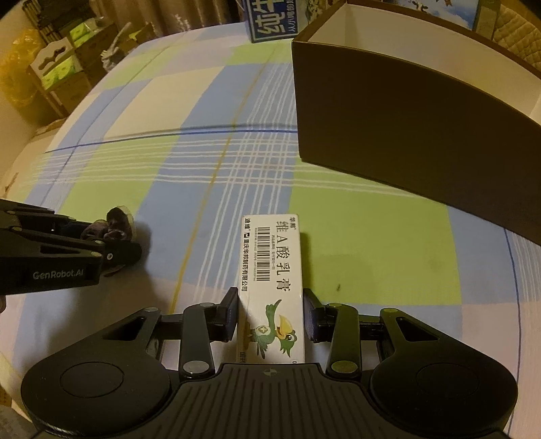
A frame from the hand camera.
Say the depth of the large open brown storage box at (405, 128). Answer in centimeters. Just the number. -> 15
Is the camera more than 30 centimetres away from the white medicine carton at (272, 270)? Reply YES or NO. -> NO.
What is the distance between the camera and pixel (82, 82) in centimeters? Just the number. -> 77
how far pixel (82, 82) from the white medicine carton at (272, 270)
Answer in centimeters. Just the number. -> 130
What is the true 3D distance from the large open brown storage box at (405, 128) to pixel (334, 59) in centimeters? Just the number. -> 7
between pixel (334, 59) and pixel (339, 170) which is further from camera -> pixel (339, 170)
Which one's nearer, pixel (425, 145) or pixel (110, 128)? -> pixel (425, 145)
